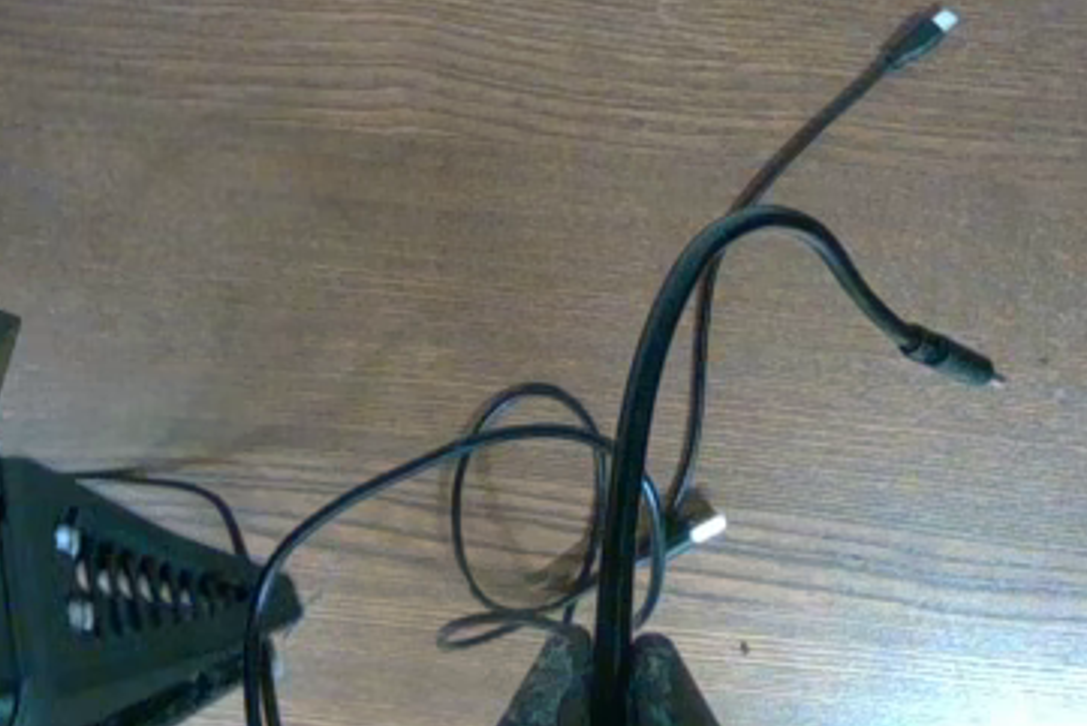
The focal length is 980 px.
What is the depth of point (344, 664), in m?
0.377
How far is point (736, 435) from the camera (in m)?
0.376
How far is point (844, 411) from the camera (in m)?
0.375
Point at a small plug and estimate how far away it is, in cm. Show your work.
Pixel: (934, 22)
Edge pixels: (887, 68), (945, 11)
Size in the image = √((945 - 887)² + (68 - 11)²) = 81 px
True size ≈ 3.1 cm
Distance = focal length · true size / size in the image = 980 · 3.1 / 81 = 37.5 cm
